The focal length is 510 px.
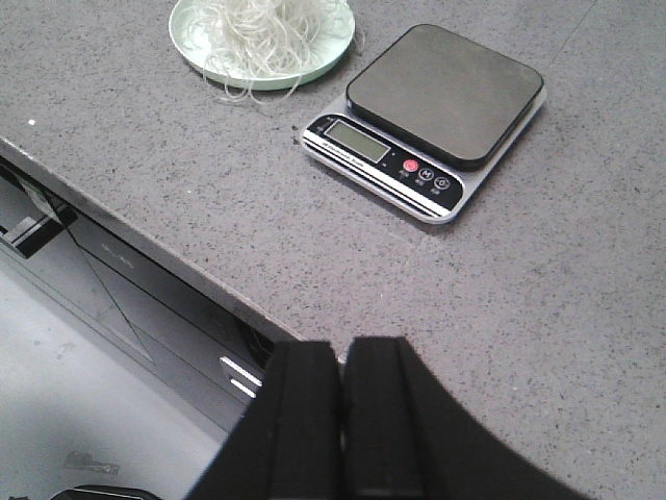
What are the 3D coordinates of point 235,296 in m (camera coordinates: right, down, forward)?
(-0.067, 0.042, 0.365)

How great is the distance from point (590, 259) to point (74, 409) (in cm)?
114.5

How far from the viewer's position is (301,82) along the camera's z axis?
483 mm

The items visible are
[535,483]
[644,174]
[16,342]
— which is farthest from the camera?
[16,342]

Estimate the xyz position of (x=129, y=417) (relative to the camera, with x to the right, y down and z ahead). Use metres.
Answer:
(-0.447, 0.399, 1.152)

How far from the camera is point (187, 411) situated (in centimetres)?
116.2

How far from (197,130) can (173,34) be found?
117 millimetres

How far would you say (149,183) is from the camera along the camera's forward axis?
41.7cm

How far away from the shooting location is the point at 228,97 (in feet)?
1.57

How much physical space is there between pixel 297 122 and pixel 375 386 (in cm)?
39.9

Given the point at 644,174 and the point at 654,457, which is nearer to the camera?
the point at 654,457

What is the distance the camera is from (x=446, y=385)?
33.3 cm

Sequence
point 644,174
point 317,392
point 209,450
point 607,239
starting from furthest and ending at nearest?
1. point 209,450
2. point 644,174
3. point 607,239
4. point 317,392

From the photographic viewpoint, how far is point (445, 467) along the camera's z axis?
0.222ft

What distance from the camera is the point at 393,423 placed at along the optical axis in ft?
0.27

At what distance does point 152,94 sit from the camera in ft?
1.56

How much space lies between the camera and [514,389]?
33.4cm

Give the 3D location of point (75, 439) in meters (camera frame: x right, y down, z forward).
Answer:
(-0.552, 0.436, 1.122)

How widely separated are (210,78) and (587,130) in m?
0.35

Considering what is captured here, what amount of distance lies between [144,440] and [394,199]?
0.98 meters

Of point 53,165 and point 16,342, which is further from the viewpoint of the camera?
point 16,342

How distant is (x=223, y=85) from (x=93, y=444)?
37.58 inches

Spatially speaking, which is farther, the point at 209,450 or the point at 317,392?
the point at 209,450
